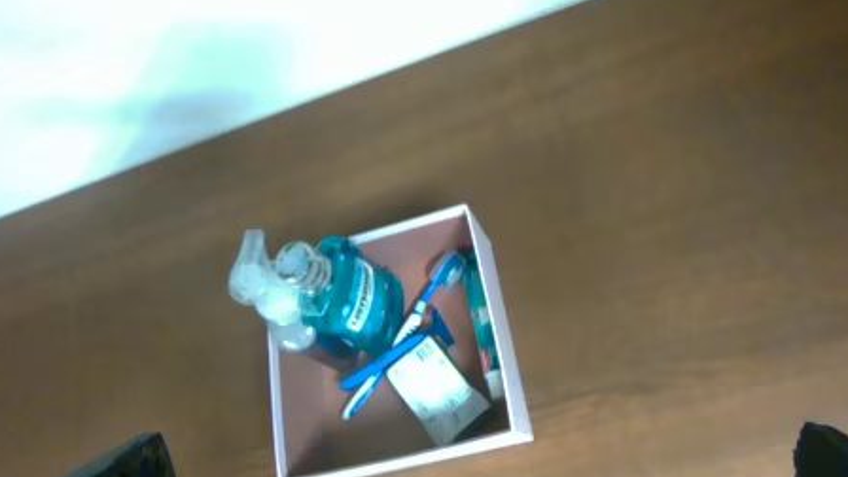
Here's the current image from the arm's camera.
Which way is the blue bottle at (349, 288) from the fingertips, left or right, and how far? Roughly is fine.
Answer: 10 cm left
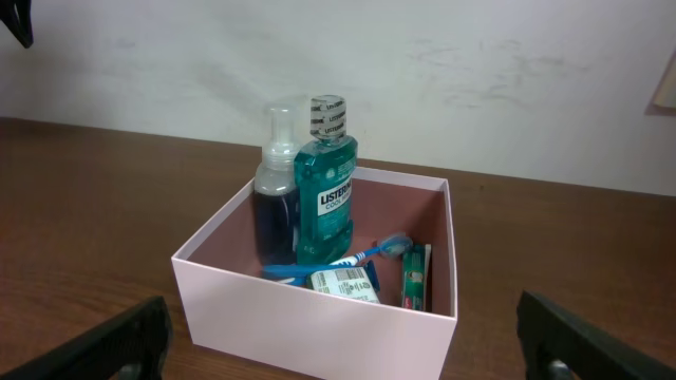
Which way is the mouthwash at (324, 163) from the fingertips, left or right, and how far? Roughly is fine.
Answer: 1 cm left
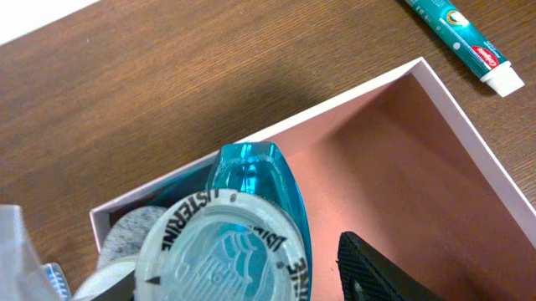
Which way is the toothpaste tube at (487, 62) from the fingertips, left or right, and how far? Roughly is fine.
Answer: 18 cm right
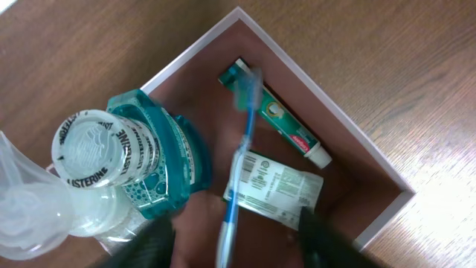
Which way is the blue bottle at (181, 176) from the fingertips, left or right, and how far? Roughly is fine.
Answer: 3 cm left
